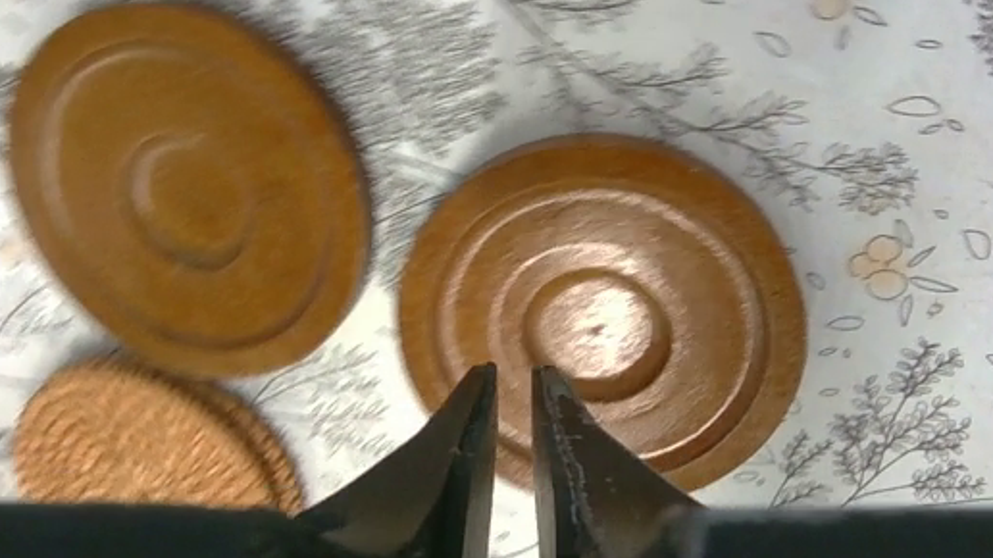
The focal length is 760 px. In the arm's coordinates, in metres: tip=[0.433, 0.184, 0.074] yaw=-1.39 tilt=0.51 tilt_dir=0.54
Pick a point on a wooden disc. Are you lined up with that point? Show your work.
Wooden disc: pixel (601, 258)
Going straight down, the gripper lands at: (554, 276)
Gap right in the image: about 0.012 m
Gap up in the image: about 0.006 m
Image right, in the arm's axes = (cos(yaw), sin(yaw)) = (cos(-1.39), sin(-1.39)) = (0.180, -0.984)
Image up, in the arm's axes = (-sin(yaw), cos(yaw)) = (0.984, 0.180)
Move = gap right * image right + gap up * image up = 0.012 * (0.180, -0.984) + 0.006 * (0.984, 0.180) = (0.008, -0.011) m
New position = tip + move = (0.433, 0.184) + (0.008, -0.011) = (0.441, 0.173) m
Distance to move = sqrt(0.008^2 + (-0.011)^2) = 0.014 m
Lined up (within 0.02 m)? 0.014 < 0.02, so yes
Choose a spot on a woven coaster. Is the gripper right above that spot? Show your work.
Woven coaster: pixel (110, 431)
Going straight down, the gripper lands at: (554, 276)
Gap right in the image: about -0.146 m
Gap up in the image: about -0.066 m
Image right, in the arm's axes = (cos(yaw), sin(yaw)) = (cos(-1.39), sin(-1.39)) = (0.180, -0.984)
Image up, in the arm's axes = (-sin(yaw), cos(yaw)) = (0.984, 0.180)
Move = gap right * image right + gap up * image up = -0.146 * (0.180, -0.984) + (-0.066) * (0.984, 0.180) = (-0.091, 0.132) m
New position = tip + move = (0.433, 0.184) + (-0.091, 0.132) = (0.342, 0.316) m
Distance to move = sqrt((-0.091)^2 + 0.132^2) = 0.160 m
Lined up (within 0.02 m)? 0.160 >= 0.02, so no
